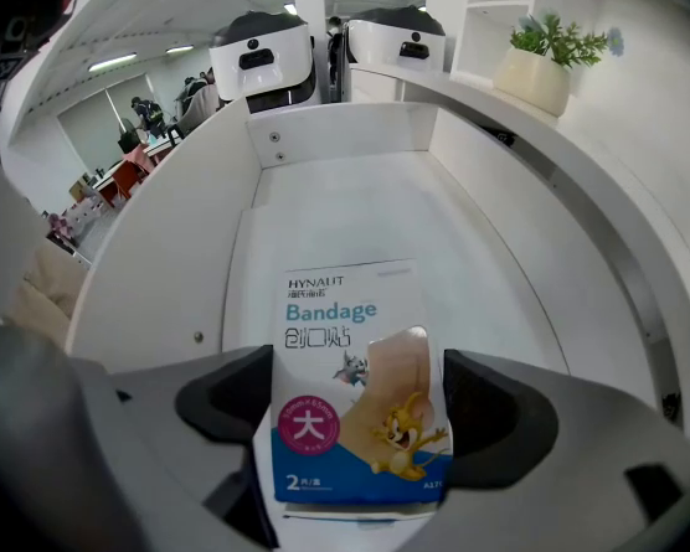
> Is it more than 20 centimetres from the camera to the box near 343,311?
No.
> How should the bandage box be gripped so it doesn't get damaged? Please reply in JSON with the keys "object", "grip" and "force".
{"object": "bandage box", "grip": "hold it by its two opposite sides", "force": "gentle, so the thin carton is not crushed"}
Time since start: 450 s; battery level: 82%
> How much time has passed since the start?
450 s
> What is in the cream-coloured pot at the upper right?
A leafy green plant
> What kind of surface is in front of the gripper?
It is a smooth white surface with raised white sides, like a tray or shelf.
